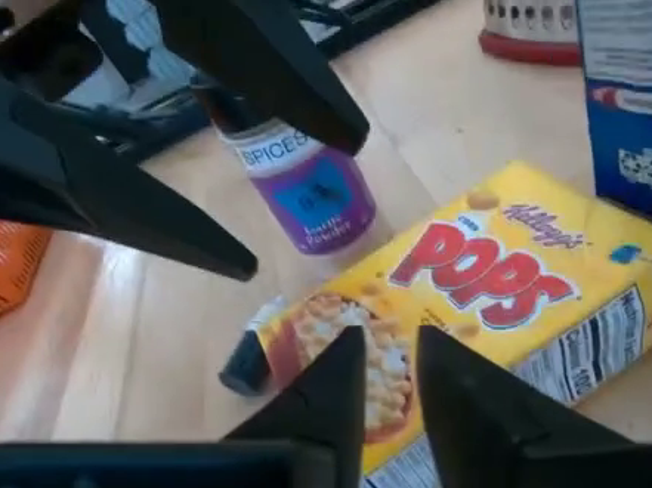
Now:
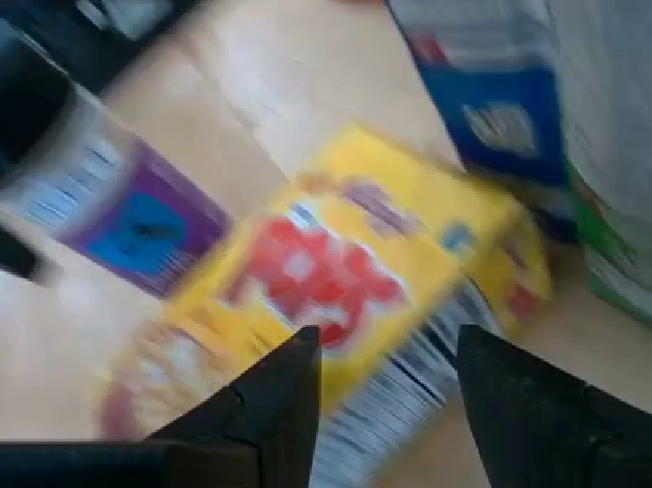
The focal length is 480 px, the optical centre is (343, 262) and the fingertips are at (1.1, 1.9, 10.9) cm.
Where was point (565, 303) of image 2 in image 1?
out of view
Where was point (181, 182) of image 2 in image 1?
[353, 164]
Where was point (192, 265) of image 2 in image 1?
[348, 234]
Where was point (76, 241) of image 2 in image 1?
[267, 185]
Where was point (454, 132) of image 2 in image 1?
[603, 171]
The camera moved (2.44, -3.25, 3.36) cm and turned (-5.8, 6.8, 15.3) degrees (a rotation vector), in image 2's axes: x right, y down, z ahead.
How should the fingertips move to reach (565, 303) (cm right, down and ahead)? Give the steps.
In image 1: out of view, so can't triangulate
Depth ~ 13.5 cm
Right of the camera = (x - centre x) * depth / focal length = (565 - 343) * 13.5 / 480 = 6.2 cm
Down from the camera = (y - centre y) * depth / focal length = (303 - 262) * 13.5 / 480 = 1.2 cm
Offset = (right, down, depth) - fingertips = (6.2, 1.2, 13.5) - (1.1, 1.9, 10.9) = (5.1, -0.7, 2.6) cm
Between the fingers? no
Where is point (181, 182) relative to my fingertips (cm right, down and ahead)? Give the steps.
In image 1: (353, 164)
Lens distortion: small
With the camera's turn undone = (353, 164) rotated by (5.8, -6.8, -15.3) degrees = (262, 120)
Shift in x = 262 - 181 = 81 px
Pixels from centre = 262 - 343 = -81 px
Depth = (focal length * move right - pixels from centre * move ahead) / shift = (480 * 2.44 - (-81) * 3.36) / 81 = (1171.2 - (-272.16)) / 81 = 1443.36 / 81 = 17.8 cm
Right of the camera = (x - centre x) * depth / focal length = (181 - 343) * 17.8 / 480 = -6.0 cm
Down from the camera = (y - centre y) * depth / focal length = (182 - 262) * 17.8 / 480 = -3.0 cm
Offset = (right, down, depth) - fingertips = (-6.0, -3.0, 17.8) - (1.1, 1.9, 10.9) = (-7.1, -4.9, 6.9) cm
Between the fingers? no
